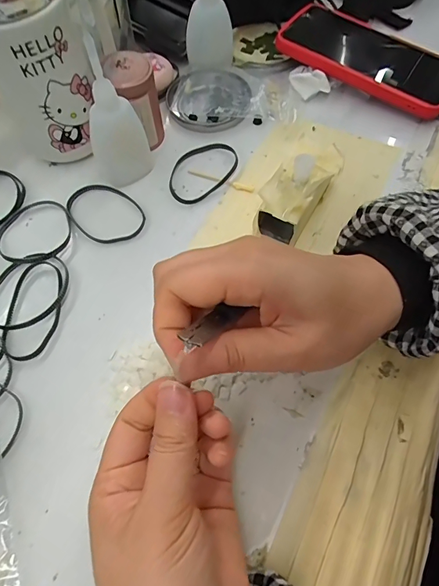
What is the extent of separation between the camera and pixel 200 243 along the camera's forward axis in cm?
30.0

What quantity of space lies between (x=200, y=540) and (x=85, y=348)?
150 millimetres

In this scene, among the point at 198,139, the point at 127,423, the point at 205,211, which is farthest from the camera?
the point at 198,139

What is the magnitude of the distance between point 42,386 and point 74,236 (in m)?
0.12

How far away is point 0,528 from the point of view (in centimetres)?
20.6

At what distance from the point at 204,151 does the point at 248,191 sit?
2.32 inches

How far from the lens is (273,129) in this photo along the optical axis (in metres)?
0.35

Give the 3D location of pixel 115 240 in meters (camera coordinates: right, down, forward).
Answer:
(-0.081, -0.040, 0.304)

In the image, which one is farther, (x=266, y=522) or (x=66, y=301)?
(x=66, y=301)

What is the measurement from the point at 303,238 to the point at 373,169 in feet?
0.30

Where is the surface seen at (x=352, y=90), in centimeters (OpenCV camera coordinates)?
(12.5, -18.9, 36.6)

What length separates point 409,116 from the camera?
35.5 cm

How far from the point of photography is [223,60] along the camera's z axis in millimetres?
383

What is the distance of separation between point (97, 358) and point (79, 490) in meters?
0.08

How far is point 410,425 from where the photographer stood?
23.2 cm

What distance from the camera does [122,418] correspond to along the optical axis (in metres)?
0.19

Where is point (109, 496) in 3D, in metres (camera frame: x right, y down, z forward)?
(-0.050, 0.093, 0.179)

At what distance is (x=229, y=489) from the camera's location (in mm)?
199

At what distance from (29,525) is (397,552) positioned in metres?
0.20

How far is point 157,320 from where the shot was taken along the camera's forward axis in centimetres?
17.9

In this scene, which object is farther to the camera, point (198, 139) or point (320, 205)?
point (198, 139)

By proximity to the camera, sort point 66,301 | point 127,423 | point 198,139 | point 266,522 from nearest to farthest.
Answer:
point 127,423
point 266,522
point 66,301
point 198,139

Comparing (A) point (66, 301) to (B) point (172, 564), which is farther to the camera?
(A) point (66, 301)
